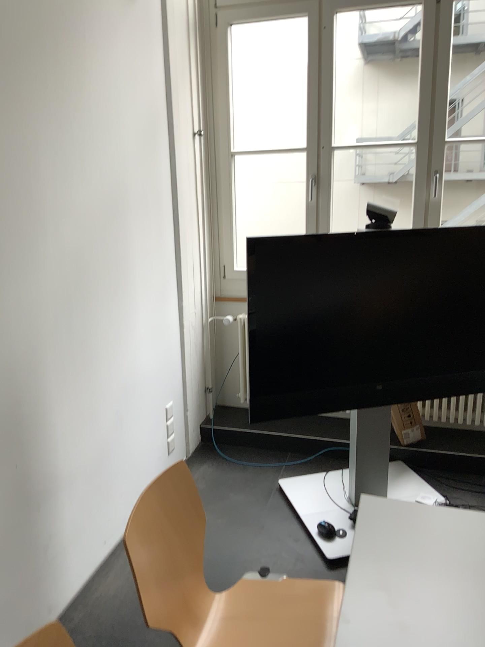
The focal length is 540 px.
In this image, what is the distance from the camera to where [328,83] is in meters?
3.07

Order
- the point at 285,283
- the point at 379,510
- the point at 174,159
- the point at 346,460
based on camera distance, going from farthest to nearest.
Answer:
the point at 346,460 → the point at 174,159 → the point at 285,283 → the point at 379,510

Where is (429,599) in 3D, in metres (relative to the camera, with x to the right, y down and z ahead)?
(0.40, 0.60, 1.15)

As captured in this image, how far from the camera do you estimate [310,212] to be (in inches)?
130

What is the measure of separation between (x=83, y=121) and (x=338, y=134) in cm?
161

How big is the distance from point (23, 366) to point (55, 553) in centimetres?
77

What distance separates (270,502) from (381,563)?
5.16 feet

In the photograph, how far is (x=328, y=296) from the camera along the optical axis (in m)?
2.40

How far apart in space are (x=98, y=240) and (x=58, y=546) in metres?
1.22

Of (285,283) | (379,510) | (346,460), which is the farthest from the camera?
(346,460)

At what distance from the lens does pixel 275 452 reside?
3.25m

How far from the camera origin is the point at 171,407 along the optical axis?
2980 millimetres

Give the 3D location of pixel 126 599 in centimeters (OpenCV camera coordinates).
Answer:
(-46, 113, 214)

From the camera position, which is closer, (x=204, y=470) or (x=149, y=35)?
(x=149, y=35)

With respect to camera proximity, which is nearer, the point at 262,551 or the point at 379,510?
the point at 379,510

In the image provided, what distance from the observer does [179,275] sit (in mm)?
3059

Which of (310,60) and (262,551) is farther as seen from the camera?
(310,60)

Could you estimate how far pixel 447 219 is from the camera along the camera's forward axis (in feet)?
10.1

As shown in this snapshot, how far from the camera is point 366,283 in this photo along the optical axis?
244 cm

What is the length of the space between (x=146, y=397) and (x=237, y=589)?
1289 mm

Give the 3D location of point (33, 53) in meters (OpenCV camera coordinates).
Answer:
(-0.69, -0.87, 1.78)

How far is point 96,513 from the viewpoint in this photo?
2330 mm

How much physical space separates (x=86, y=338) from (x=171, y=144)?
1260mm
